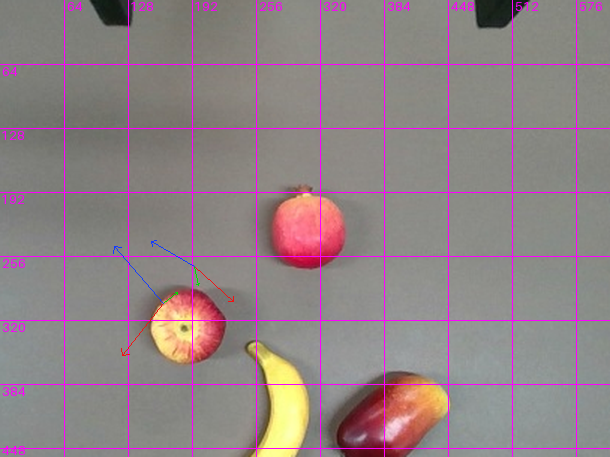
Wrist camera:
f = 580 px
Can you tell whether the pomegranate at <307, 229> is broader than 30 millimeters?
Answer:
Yes
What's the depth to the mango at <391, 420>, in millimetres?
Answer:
Approximately 568 millimeters
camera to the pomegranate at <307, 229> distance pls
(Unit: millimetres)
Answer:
Approximately 583 millimeters
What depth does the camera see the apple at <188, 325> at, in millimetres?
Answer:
Approximately 566 millimeters
